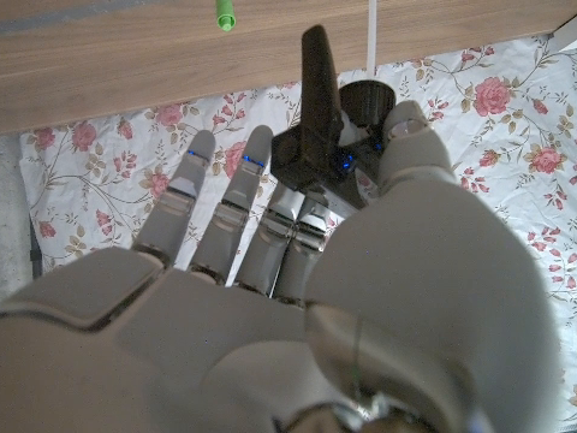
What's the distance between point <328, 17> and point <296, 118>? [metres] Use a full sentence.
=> Going straight from point <328, 17> to point <296, 118> covers 0.202 m.
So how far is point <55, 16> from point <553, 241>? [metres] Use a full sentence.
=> From point <55, 16> to point <553, 241> it is 0.999 m.
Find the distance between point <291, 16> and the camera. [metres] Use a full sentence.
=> Point <291, 16> is at a depth of 0.438 m.
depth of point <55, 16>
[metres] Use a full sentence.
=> The z-distance from the camera to point <55, 16> is 0.342 m.
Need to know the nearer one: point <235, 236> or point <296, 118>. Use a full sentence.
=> Weighing point <235, 236> against point <296, 118> for camera distance, the nearer is point <235, 236>.
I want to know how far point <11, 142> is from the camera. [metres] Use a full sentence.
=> The image puts point <11, 142> at a depth of 0.591 m.
